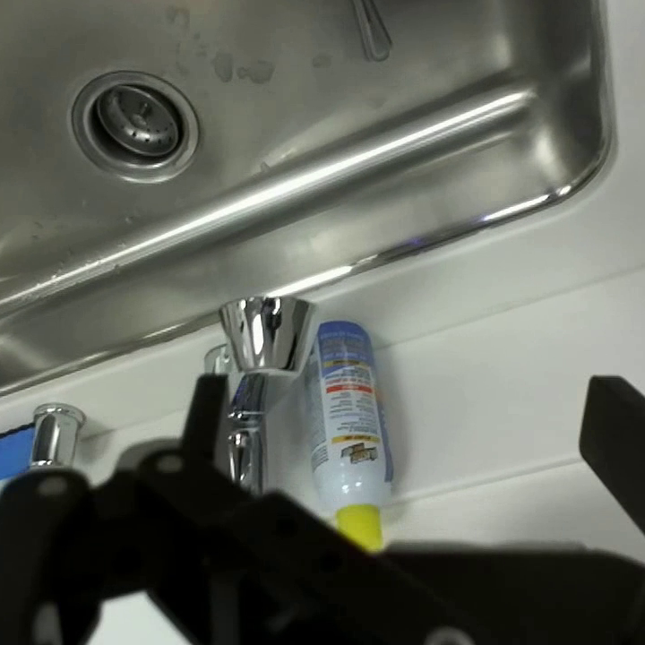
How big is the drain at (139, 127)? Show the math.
Real size ~ 11.3 cm
Endpoints: (76, 99), (193, 152)
Size in the image = sqrt((193 - 76)**2 + (152 - 99)**2) = 128 px
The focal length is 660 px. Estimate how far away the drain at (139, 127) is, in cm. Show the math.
Depth = focal length * real size / size in the image = 660 * 11.3 / 128 = 58.3 cm
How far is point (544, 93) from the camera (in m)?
0.54
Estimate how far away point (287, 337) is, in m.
0.53
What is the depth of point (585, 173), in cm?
49.3
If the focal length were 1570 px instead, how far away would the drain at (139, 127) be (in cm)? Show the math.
Depth = focal length * real size / size in the image = 1570 * 11.3 / 128 = 138.6 cm
